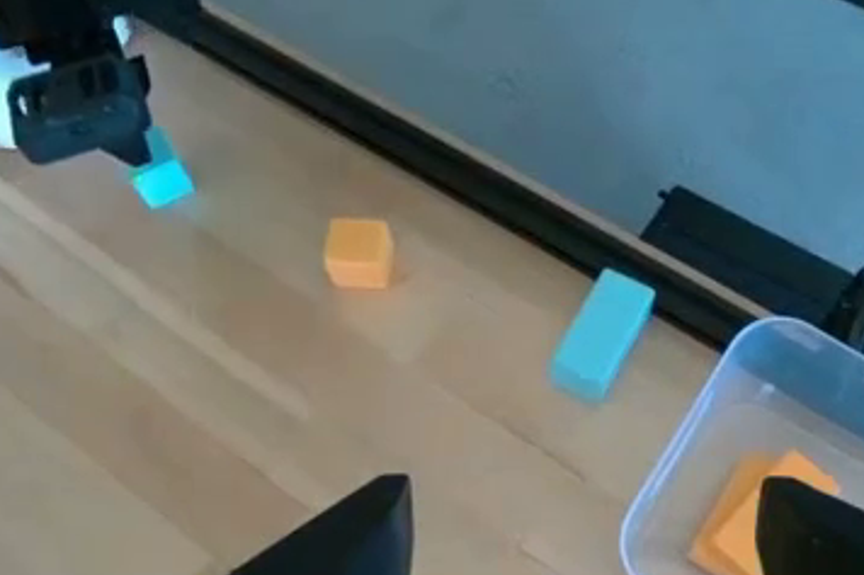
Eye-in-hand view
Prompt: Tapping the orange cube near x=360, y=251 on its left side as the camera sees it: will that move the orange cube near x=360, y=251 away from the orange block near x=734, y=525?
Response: no

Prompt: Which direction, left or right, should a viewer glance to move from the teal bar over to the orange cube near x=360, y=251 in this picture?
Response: left

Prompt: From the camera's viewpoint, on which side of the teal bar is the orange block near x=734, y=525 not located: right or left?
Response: left

